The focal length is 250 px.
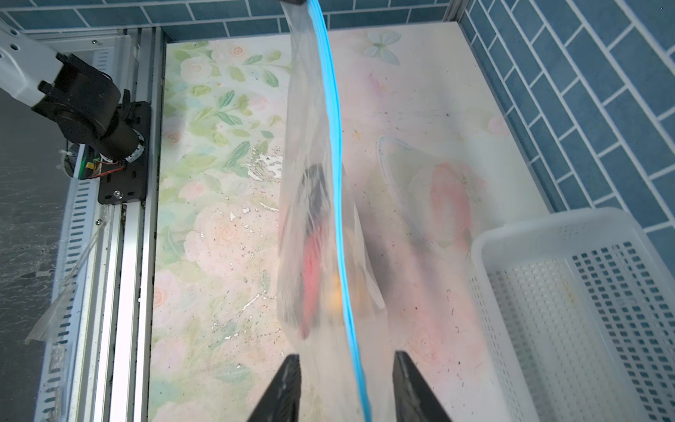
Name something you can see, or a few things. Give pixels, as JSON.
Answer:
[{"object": "zipper", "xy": [336, 161]}]

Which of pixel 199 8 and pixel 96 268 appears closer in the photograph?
pixel 96 268

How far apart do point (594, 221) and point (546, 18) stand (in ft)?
1.192

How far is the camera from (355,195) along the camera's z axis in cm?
46.9

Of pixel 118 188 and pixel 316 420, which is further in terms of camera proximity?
pixel 118 188

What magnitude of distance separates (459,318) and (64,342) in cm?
58.5

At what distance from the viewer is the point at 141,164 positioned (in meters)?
0.458

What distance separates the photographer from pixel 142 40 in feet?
1.885

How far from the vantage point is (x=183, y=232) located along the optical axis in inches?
16.82

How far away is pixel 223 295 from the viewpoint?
0.393 m

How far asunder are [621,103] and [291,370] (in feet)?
1.873

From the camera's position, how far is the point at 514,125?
0.569 meters

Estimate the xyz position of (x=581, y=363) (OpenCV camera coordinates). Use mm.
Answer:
(382, 222, 377)

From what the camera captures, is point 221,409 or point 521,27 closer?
point 221,409

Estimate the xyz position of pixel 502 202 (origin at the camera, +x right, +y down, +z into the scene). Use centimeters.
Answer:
(31.7, -1.5, 47.8)

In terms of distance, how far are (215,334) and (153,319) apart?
4.08 inches

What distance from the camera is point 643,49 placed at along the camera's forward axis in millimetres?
349

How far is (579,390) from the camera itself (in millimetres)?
363
